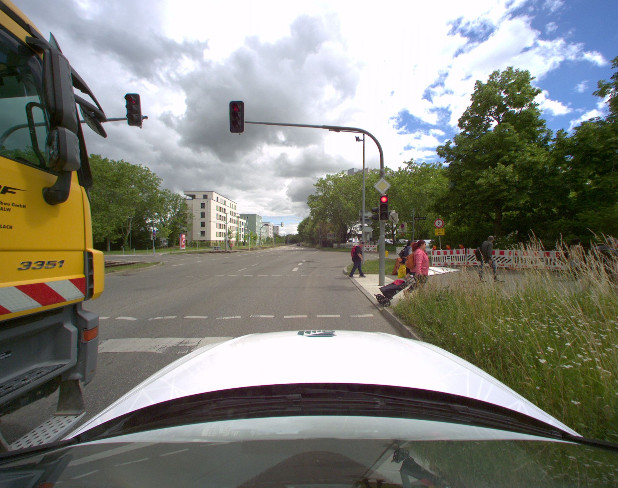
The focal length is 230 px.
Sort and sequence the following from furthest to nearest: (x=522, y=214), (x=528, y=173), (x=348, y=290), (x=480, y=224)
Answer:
(x=480, y=224) → (x=522, y=214) → (x=528, y=173) → (x=348, y=290)

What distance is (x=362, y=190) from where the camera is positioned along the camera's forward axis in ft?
46.0

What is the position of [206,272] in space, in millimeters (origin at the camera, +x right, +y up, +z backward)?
(-5805, -1598, -12615)

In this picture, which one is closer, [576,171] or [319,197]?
[576,171]

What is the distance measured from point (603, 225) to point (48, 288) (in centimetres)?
1879

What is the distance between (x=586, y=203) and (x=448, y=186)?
649cm

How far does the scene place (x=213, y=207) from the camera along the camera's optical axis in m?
73.3

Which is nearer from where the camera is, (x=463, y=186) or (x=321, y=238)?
(x=463, y=186)

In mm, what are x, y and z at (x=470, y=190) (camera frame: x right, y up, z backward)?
(9753, 3224, -14395)

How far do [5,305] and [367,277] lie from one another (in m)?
9.48

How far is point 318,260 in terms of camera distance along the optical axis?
19.0 metres

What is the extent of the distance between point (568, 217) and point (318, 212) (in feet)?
113

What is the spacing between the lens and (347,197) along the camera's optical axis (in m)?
44.7

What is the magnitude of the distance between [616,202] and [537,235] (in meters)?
3.81

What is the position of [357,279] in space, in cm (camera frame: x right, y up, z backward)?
(179, -148, -934)

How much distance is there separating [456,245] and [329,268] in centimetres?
1023

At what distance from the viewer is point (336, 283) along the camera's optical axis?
883cm

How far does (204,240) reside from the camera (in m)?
71.6

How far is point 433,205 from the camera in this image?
16100mm

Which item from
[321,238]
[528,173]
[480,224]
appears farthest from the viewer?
[321,238]

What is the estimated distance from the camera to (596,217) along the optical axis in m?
10.2

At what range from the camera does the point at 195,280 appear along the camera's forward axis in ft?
32.1

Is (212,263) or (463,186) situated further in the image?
(212,263)
